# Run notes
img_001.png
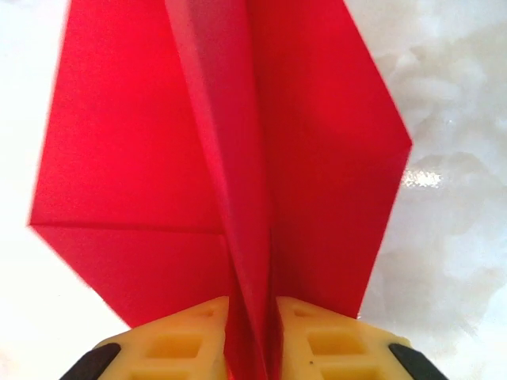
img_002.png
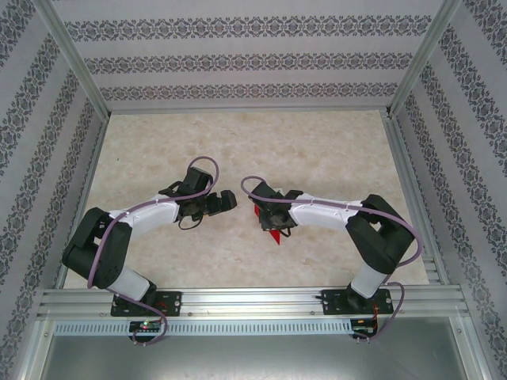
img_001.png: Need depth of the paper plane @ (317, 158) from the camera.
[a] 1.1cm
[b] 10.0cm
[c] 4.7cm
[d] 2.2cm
b
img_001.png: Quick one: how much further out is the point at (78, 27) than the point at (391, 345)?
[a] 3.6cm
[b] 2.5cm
a
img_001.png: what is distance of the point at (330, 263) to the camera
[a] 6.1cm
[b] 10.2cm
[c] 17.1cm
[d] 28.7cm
b
